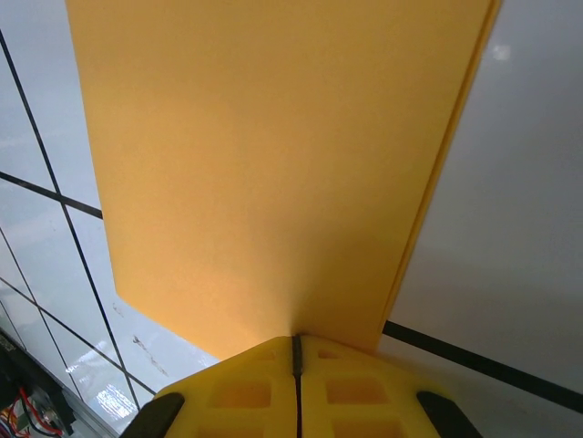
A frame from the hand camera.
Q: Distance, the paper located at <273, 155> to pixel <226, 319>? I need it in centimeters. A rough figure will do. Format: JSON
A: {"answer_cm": 6}
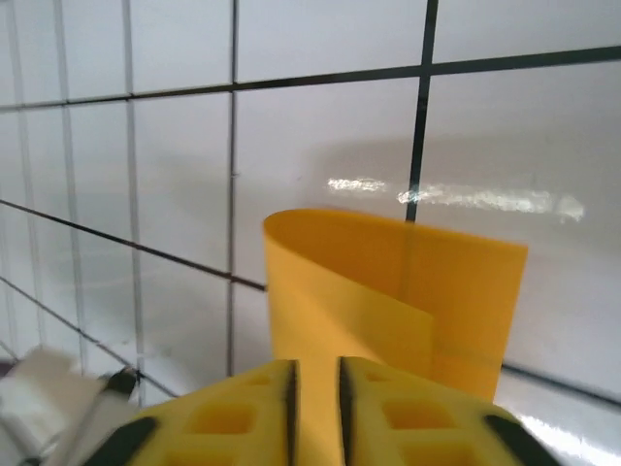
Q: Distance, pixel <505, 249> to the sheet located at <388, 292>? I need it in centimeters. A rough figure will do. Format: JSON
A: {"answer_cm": 5}
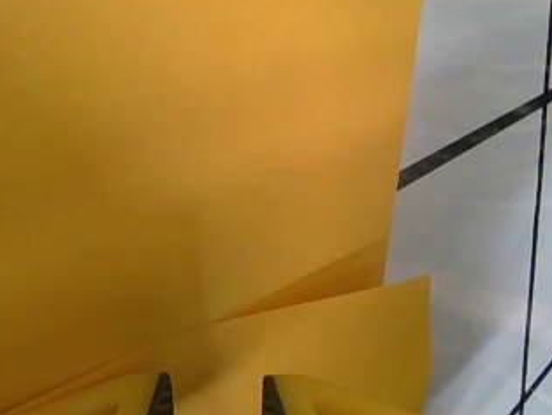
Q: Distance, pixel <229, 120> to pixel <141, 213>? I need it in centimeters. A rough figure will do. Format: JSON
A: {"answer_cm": 2}
